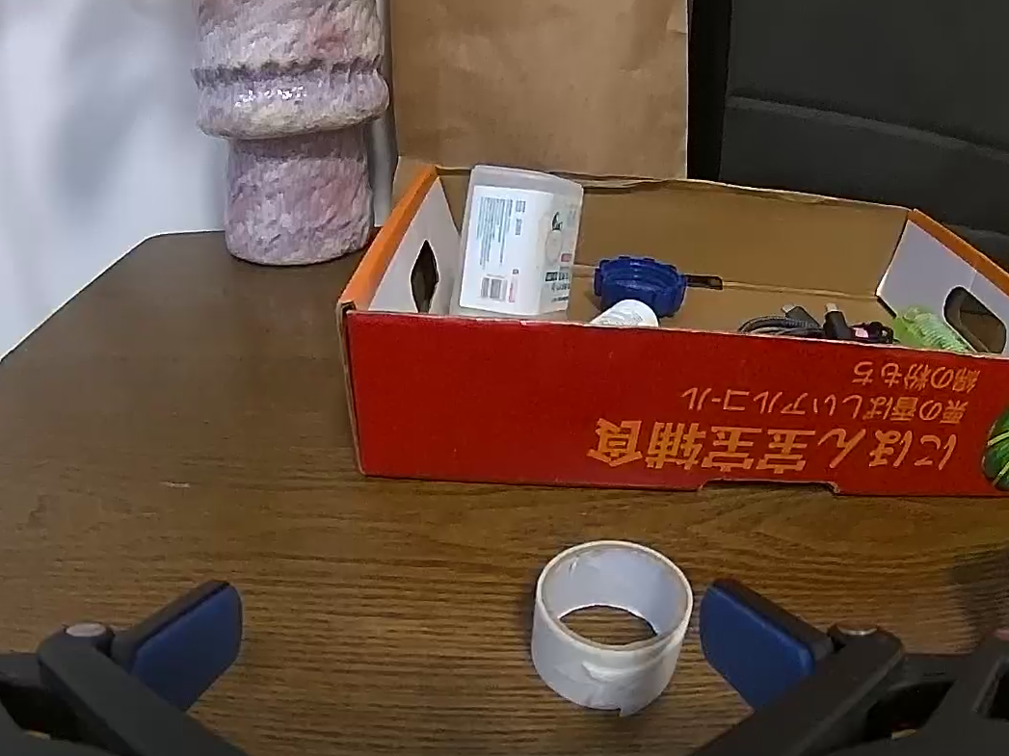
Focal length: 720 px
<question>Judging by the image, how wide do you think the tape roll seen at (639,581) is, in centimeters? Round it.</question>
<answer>approximately 4 centimeters</answer>
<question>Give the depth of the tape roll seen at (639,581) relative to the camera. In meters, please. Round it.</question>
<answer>approximately 0.21 meters</answer>
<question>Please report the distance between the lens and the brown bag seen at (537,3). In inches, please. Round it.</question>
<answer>approximately 17 inches</answer>
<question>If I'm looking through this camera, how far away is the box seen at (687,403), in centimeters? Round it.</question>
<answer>approximately 24 centimeters</answer>
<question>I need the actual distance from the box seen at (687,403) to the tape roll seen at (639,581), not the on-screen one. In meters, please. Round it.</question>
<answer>approximately 0.07 meters</answer>
